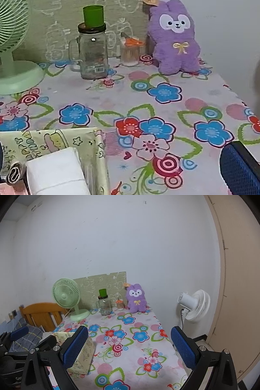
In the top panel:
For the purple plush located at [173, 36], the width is 12 cm.
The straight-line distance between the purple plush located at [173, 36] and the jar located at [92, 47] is 22 cm.
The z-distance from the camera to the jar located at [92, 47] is 67 cm.
